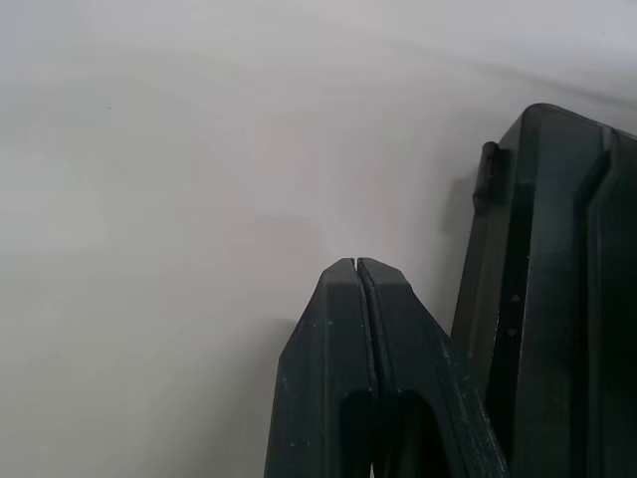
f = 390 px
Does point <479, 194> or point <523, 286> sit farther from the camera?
Point <479, 194>.
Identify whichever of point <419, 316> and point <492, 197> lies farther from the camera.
Point <492, 197>.
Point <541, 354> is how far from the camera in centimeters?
8.8 cm.
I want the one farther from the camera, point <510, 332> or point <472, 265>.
Point <472, 265>.
